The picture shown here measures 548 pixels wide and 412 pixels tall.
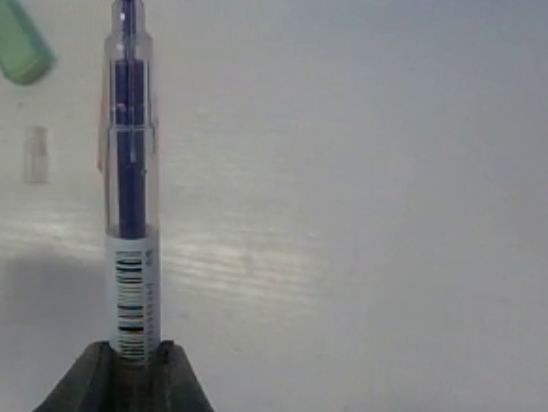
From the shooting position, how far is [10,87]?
0.420 metres

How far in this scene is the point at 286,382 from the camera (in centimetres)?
36.8

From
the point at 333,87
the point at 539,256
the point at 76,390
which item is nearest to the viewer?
the point at 76,390

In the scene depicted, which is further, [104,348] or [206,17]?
[206,17]

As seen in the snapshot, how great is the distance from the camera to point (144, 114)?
130 millimetres

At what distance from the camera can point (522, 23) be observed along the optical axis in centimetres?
37.9

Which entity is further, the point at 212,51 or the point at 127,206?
the point at 212,51

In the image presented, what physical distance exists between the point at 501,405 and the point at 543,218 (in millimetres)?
88

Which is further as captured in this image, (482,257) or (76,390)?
(482,257)

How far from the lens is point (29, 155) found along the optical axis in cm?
41.0

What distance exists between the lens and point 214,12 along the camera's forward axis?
15.99 inches

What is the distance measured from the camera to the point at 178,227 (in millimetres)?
390

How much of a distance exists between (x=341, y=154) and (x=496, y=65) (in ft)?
0.271

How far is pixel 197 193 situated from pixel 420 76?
0.408 ft

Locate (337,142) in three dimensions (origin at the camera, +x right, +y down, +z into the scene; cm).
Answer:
(3.0, -3.1, 38.4)

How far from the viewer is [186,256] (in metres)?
0.386

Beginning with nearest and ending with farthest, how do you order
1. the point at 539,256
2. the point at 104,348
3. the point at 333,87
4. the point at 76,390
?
the point at 76,390 → the point at 104,348 → the point at 539,256 → the point at 333,87

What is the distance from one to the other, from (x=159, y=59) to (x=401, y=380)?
20.9cm

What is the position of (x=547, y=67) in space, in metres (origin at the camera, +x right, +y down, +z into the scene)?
(0.126, -0.064, 0.374)

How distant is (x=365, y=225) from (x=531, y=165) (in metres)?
0.080

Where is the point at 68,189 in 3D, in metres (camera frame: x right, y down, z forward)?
(-0.114, -0.009, 0.403)

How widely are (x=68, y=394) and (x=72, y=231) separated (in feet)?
0.989

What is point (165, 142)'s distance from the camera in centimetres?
39.8
